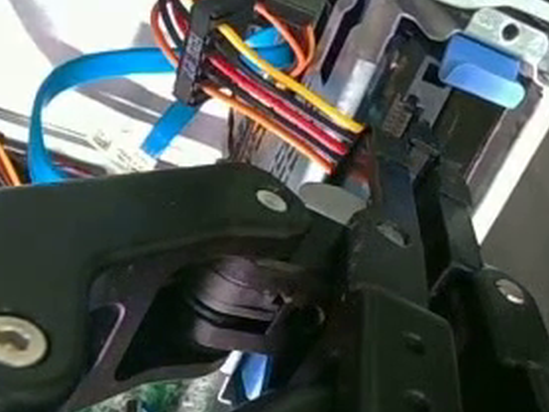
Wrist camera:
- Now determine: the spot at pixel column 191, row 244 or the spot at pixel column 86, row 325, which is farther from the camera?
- the spot at pixel column 191, row 244
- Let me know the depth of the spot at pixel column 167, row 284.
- 4.4 inches
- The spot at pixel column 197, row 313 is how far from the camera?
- 4.5 inches
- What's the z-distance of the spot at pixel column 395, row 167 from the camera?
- 5.9 inches
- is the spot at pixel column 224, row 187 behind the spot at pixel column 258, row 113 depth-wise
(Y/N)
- N
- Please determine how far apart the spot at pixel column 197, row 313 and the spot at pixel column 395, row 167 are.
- 2.1 inches
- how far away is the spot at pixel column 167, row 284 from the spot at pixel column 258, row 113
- 2.5 inches
